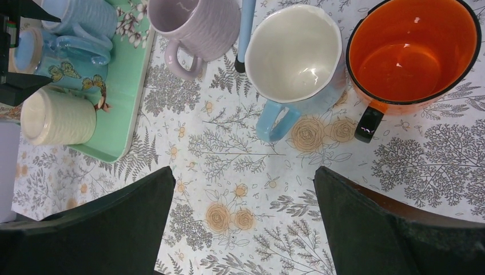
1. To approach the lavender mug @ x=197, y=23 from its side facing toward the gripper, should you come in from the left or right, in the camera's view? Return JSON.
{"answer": "right"}
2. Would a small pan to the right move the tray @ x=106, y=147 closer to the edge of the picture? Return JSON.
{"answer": "yes"}
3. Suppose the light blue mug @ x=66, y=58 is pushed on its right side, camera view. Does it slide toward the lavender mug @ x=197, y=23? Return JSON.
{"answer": "no"}
